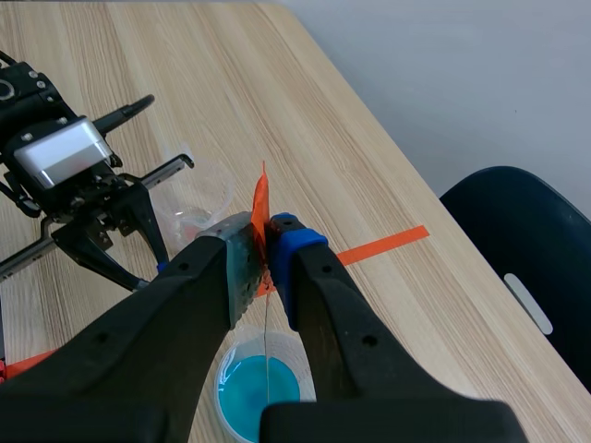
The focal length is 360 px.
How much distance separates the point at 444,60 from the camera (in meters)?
0.888

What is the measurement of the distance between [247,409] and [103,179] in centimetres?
25.6

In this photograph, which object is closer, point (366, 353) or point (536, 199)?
point (366, 353)

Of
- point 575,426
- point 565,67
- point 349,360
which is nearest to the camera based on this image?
point 349,360

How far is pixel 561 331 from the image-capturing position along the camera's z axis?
1.774 feet

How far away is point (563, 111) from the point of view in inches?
35.57

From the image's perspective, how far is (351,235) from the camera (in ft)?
1.697

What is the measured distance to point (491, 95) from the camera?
3.026 ft

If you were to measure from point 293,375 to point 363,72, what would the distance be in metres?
0.822

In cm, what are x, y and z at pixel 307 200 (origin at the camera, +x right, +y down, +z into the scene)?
(1.0, -2.8, 53.5)

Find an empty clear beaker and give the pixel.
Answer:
(195, 197)

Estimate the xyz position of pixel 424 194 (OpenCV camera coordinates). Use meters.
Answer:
(0.204, -0.042, 0.597)

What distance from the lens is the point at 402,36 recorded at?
0.867 m

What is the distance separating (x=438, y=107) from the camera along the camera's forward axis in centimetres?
99.0

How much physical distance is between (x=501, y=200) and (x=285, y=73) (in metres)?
0.453

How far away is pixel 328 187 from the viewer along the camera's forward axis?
55.8 cm

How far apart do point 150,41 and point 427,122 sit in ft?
2.433

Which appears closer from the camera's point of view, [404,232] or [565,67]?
[404,232]
